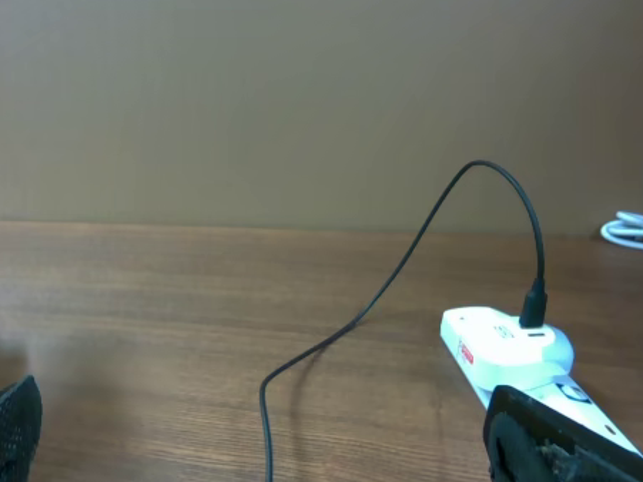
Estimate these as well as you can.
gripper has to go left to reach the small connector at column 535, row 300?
Nope.
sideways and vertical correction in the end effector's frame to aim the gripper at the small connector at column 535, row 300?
The gripper should go 19.4 cm to the right and 10.8 cm down.
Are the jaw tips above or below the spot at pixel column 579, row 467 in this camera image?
In the camera image, the jaw tips are above the spot at pixel column 579, row 467.
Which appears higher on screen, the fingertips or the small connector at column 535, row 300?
The small connector at column 535, row 300 is higher in the shot.
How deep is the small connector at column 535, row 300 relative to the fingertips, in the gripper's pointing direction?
Estimated 21.1 cm.
